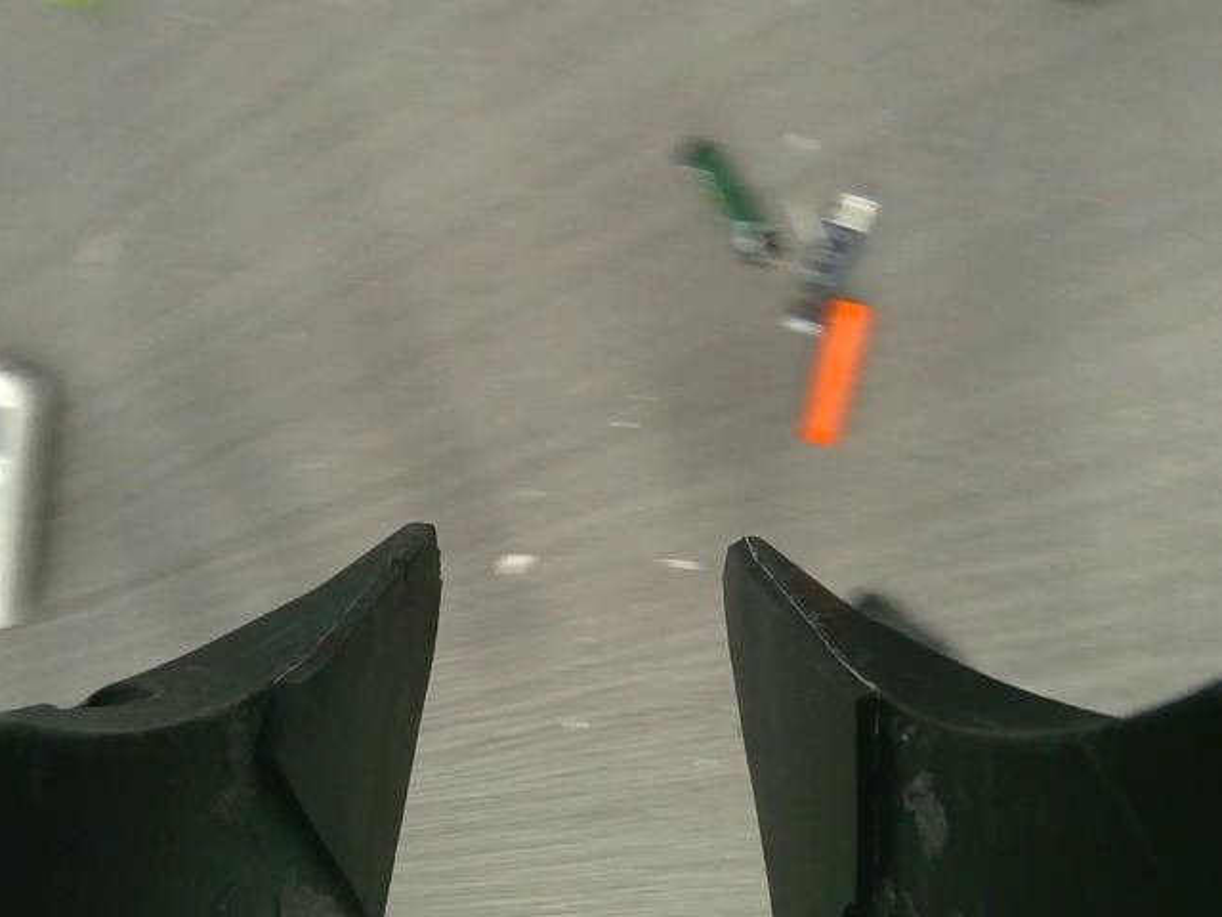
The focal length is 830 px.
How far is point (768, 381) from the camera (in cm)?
26.1
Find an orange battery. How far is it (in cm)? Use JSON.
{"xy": [842, 348], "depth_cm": 24.9}
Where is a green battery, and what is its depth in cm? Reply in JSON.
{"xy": [701, 157], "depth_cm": 25.7}
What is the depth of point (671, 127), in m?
0.26
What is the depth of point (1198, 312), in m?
0.21
